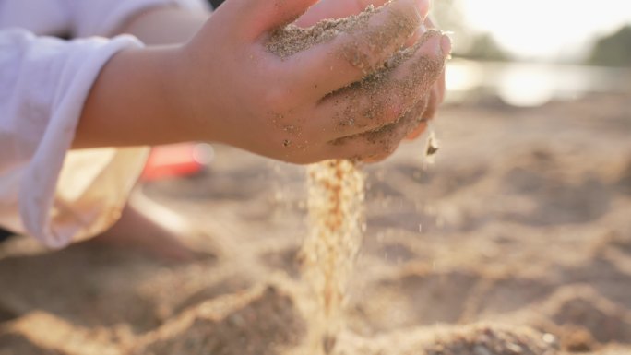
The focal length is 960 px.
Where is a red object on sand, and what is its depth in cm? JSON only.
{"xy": [177, 160], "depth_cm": 78.0}
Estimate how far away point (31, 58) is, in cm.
41.0
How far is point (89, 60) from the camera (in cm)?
39.9
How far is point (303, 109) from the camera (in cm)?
35.4
